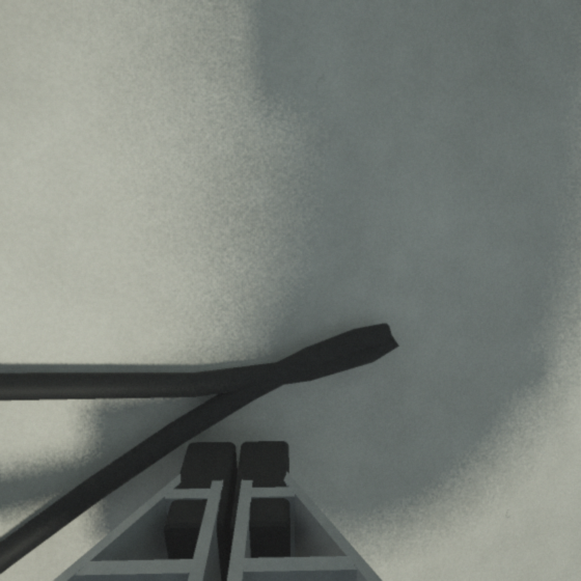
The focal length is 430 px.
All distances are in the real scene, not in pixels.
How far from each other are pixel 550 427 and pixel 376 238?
7.8 cm

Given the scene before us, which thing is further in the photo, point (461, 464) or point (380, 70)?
point (461, 464)

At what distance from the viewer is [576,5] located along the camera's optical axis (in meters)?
0.10

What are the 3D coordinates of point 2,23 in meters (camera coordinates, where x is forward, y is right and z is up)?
(0.070, -0.047, 0.043)

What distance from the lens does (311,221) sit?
9.0 centimetres

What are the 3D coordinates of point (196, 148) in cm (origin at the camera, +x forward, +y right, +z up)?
(8.1, -1.8, 2.7)

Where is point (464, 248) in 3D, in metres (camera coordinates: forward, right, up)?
(0.102, 0.041, 0.010)

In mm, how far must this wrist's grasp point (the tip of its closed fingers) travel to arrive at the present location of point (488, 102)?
98

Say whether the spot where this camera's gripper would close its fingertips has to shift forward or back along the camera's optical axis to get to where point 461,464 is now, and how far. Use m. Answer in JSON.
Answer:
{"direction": "forward", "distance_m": 0.024}

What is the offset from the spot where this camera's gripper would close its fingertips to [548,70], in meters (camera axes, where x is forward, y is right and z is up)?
(0.011, 0.071, 0.089)

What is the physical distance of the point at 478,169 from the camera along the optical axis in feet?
0.33

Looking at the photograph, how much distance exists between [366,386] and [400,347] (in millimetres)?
12

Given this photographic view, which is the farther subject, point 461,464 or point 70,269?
point 461,464

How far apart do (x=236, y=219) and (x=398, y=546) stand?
0.09m

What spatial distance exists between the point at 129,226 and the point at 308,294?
0.127ft

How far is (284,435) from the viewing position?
97 millimetres

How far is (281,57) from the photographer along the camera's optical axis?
83 millimetres

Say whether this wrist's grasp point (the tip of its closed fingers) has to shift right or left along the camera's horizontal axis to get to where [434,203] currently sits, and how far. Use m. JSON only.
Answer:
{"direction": "right", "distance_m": 0.043}

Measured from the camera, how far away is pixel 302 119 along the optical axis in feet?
0.28

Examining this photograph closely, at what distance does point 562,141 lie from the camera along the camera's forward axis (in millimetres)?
105

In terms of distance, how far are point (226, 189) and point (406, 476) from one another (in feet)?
0.27

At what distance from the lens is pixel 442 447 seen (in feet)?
0.36

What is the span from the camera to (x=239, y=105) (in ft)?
0.27

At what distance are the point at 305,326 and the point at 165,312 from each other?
0.097 feet
